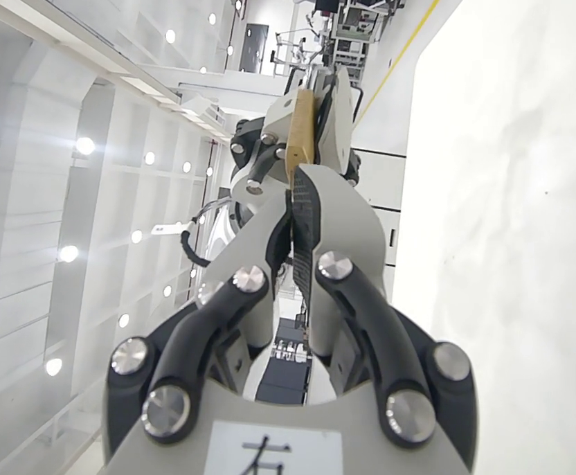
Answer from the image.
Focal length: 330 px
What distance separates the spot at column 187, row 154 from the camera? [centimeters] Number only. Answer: 592.2
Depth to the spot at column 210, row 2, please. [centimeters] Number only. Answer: 514.9
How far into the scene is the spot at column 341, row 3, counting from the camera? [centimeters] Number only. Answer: 427.9
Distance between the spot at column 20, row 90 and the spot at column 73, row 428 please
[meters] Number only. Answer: 4.328
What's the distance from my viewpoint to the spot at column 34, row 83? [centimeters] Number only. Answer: 276.9
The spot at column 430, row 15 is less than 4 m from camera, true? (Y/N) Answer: Y
